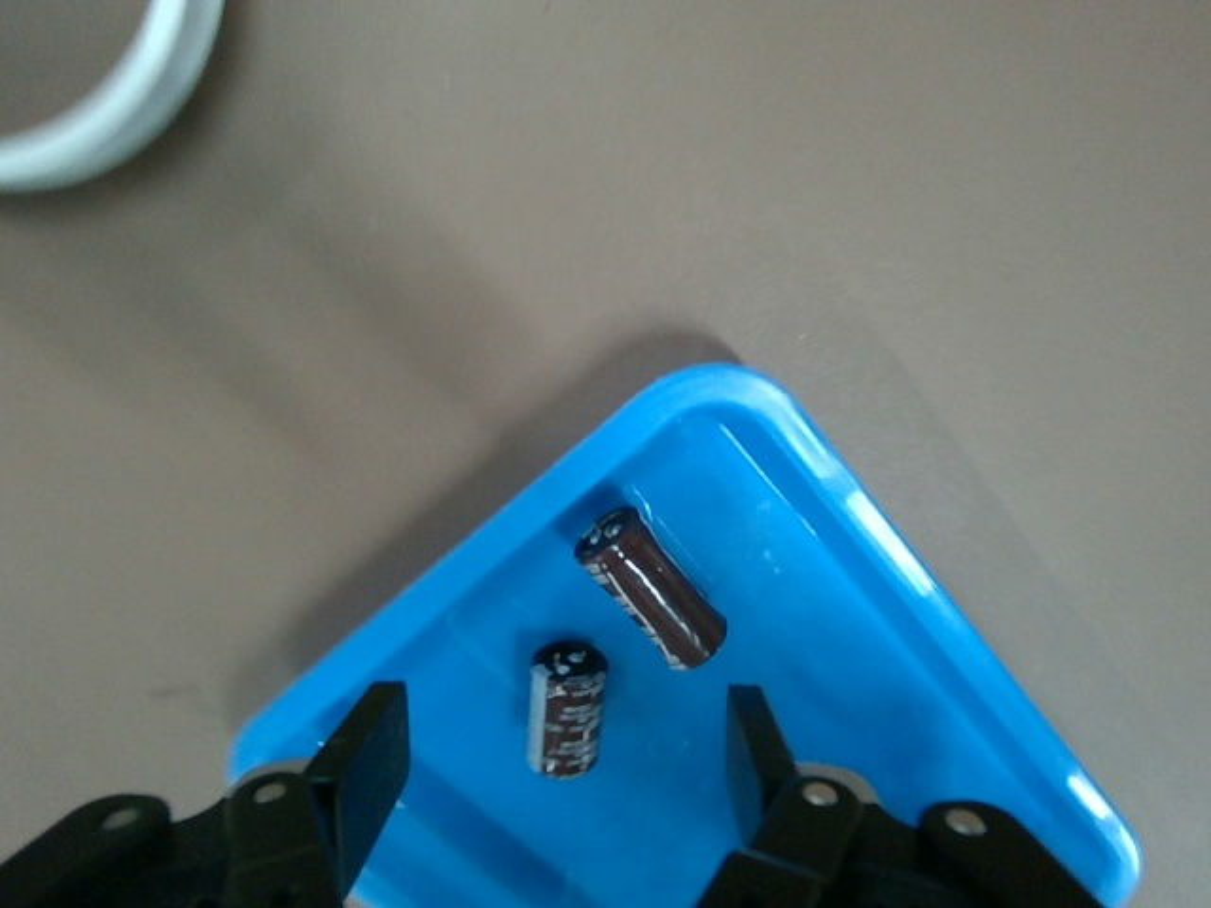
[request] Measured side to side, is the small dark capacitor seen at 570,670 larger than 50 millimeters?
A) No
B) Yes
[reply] A
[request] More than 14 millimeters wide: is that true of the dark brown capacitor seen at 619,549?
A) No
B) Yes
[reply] B
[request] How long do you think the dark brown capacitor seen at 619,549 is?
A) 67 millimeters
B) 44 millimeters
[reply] A
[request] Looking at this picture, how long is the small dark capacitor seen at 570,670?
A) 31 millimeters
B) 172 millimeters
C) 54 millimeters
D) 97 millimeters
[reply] C
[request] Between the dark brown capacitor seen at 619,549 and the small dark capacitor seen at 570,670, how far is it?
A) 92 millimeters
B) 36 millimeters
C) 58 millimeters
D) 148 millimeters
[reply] C
